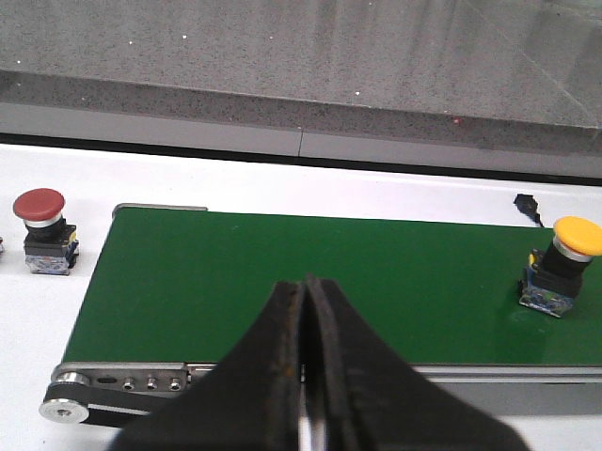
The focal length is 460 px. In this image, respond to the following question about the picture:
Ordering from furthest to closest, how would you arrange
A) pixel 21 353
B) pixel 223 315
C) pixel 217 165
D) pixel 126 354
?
1. pixel 217 165
2. pixel 21 353
3. pixel 223 315
4. pixel 126 354

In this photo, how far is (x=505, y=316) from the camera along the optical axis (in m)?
0.364

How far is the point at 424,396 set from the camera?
63mm

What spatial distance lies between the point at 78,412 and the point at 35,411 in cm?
8.8

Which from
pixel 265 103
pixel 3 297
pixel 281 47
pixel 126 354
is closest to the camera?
pixel 126 354

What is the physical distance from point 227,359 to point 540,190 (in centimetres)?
66.4

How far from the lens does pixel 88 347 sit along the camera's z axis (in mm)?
298

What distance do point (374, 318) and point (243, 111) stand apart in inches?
12.42

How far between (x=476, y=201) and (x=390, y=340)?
0.330 m

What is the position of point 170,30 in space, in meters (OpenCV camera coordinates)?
(-0.186, -0.250, 0.662)

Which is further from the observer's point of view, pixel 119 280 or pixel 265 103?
pixel 265 103

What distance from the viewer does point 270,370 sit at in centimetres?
7.1

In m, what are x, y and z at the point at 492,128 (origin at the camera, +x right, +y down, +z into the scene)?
(0.240, -0.098, 0.587)

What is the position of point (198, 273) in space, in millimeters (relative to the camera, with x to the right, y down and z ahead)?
(-79, 52, 358)

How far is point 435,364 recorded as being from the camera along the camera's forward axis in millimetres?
323

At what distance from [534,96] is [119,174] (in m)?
0.560

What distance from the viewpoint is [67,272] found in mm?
427

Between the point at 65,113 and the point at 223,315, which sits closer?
the point at 223,315

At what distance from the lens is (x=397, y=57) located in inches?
27.58

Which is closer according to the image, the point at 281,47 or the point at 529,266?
the point at 529,266

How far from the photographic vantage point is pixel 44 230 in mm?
394

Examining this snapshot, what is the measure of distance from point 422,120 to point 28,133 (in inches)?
19.06

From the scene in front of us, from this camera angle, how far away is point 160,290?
0.341 m
